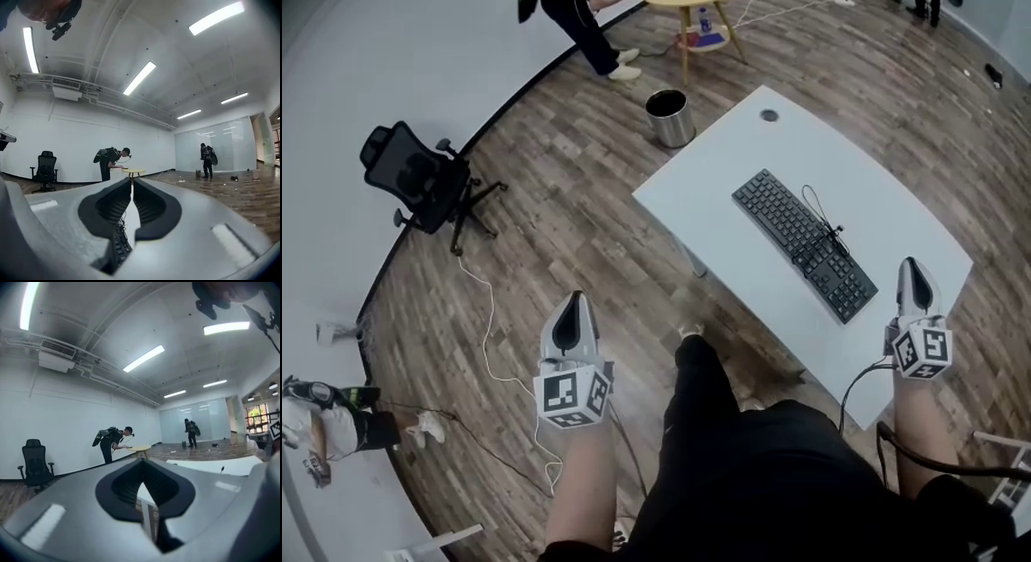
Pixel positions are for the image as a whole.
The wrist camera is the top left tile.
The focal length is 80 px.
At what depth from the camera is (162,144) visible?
422.8cm

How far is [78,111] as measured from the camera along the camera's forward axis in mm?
2206

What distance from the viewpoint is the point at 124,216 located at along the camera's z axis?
1.024 feet

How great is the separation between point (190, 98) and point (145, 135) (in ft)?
8.629

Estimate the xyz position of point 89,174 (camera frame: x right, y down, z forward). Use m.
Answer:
(-1.536, 1.063, 2.176)

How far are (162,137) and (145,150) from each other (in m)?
1.352

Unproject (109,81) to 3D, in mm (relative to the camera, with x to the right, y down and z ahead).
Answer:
(-981, -1938, 2269)

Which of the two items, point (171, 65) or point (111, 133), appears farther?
point (111, 133)

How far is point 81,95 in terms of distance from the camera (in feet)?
6.102

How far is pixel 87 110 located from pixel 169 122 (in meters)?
4.129

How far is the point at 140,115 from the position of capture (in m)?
3.118

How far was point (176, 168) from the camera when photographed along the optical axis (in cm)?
436.1

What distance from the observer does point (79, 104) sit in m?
2.226

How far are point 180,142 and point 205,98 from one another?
8.148ft

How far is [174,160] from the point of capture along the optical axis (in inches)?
182.47

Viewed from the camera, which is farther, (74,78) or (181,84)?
(181,84)

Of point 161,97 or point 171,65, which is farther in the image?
point 161,97
